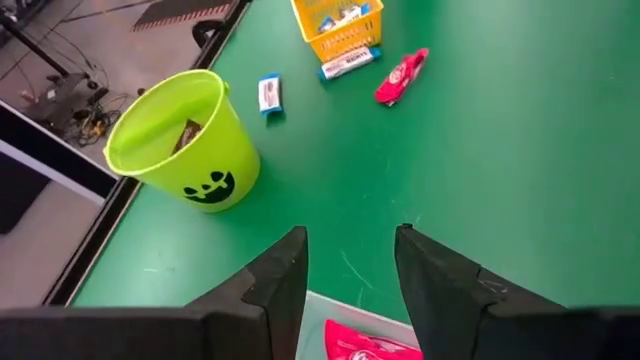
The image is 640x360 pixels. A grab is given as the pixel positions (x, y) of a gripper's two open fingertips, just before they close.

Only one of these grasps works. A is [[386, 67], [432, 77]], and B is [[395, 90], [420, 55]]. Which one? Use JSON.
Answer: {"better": "A", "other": "finger_hits_object"}

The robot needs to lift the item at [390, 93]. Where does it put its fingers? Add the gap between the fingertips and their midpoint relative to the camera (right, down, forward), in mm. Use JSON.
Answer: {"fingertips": [[387, 73], [419, 83]], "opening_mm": 49, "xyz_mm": [102, -134, 413]}

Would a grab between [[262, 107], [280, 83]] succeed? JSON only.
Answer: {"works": false, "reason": "too_narrow"}

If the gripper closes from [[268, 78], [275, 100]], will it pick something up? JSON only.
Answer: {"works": false, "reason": "too_narrow"}

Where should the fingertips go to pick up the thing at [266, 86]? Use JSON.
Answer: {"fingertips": [[256, 101], [286, 89]]}

